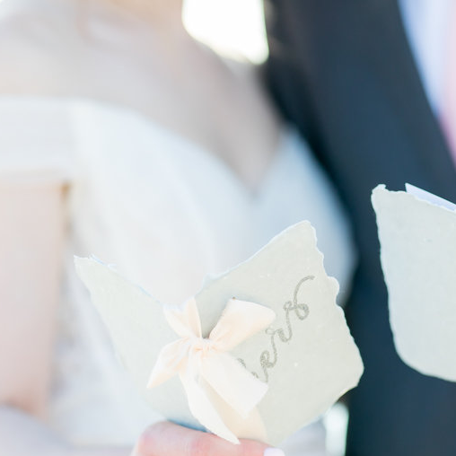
1. Across, is the handmade paper booklet at (236, 343) bigger than 15 cm? Write 1 for yes and 0 for no.
0
2. Quick one: depth of the handmade paper booklet at (236, 343)?
roughly 54.5 cm
